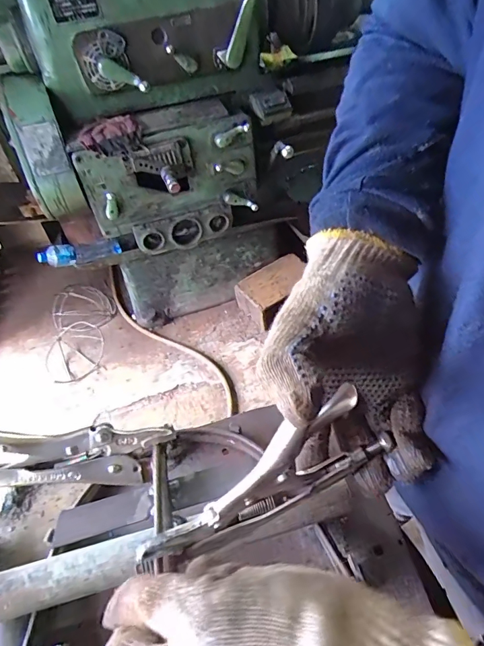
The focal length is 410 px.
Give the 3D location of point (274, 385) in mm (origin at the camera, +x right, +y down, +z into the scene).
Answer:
(16, 30, 201)

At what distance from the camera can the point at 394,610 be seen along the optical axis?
17.1 centimetres

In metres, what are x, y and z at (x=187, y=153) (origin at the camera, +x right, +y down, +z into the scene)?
(-0.162, -0.508, 1.192)

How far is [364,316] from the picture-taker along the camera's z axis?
0.748 ft

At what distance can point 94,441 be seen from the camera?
1.040 feet

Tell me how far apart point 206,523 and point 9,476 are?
0.531 feet

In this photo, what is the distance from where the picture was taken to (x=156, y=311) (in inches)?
66.57

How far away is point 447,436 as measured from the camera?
25.5 cm

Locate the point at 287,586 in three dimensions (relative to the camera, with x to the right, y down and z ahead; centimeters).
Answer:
(1.9, 11.0, 17.5)

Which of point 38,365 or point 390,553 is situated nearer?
point 390,553

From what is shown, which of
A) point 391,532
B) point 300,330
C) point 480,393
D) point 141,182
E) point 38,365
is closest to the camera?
point 300,330

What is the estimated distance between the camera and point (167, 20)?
1069 mm

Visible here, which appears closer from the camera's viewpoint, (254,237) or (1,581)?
(1,581)

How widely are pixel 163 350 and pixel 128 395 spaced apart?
0.229 meters

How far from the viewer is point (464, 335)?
0.215 meters

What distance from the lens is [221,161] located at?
49.11 inches

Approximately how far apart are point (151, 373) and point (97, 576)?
125.3 cm

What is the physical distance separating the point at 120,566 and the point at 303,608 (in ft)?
0.678

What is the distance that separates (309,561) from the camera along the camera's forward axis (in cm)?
35.4

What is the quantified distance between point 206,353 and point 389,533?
1.264m

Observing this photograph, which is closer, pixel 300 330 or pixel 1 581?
pixel 300 330

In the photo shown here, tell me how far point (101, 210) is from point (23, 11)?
51.2cm

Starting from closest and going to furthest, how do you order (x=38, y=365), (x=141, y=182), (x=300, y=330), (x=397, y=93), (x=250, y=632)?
1. (x=250, y=632)
2. (x=300, y=330)
3. (x=397, y=93)
4. (x=141, y=182)
5. (x=38, y=365)
